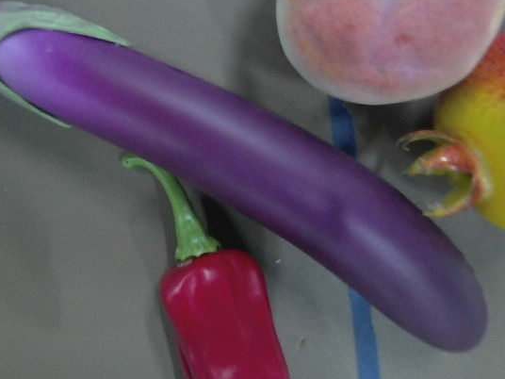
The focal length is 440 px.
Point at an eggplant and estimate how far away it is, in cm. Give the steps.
Position in the image: (62, 66)
Edges: (190, 182), (240, 97)
Apparent size = √((240 - 190)² + (182 - 97)²) = 99 px
Physical size ≈ 3.5 cm
Distance = focal length · physical size / apparent size = 440 · 3.5 / 99 = 15.6 cm
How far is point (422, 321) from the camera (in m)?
0.16
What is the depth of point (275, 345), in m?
0.17
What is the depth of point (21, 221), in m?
0.19
